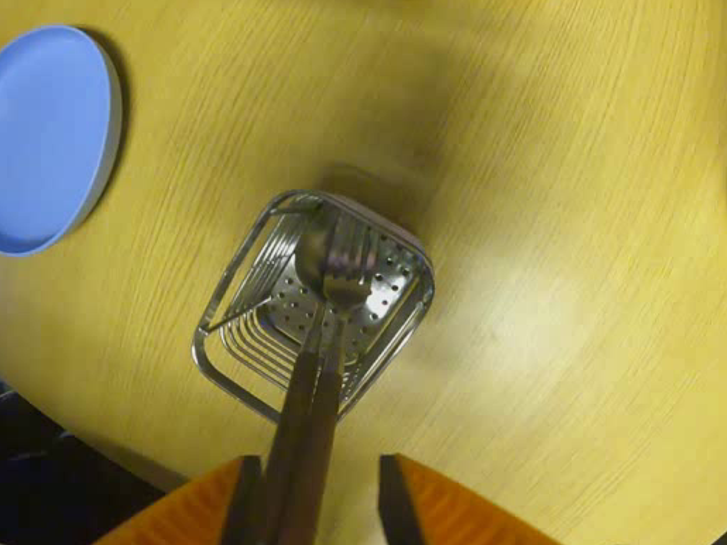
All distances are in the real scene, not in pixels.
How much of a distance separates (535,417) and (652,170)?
19.7 centimetres

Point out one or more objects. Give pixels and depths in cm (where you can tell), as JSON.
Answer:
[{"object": "fork", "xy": [345, 278]}, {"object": "blue plate", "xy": [38, 137], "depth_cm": 29.9}, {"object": "wire cutlery holder", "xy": [257, 345]}]

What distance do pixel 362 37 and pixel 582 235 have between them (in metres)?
0.193

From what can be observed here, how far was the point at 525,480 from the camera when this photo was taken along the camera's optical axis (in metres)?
0.287

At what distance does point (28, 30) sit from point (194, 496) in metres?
0.467

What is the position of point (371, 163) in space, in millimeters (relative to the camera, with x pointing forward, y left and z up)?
(270, -6, 75)

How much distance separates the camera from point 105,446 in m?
0.347

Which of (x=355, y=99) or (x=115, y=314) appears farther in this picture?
(x=115, y=314)

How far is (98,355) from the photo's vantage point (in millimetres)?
328

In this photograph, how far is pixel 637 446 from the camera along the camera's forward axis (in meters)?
0.270

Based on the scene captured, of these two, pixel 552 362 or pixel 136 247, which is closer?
pixel 552 362

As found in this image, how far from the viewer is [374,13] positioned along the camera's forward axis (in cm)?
25.2

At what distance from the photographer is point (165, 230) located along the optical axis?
0.299 m

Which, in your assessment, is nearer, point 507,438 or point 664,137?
point 664,137

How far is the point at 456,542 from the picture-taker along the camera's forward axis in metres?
0.087

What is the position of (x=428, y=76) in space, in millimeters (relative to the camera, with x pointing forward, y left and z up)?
(255, -41, 135)

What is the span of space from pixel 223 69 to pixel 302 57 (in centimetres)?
5.5

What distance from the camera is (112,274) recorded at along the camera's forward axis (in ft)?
1.024
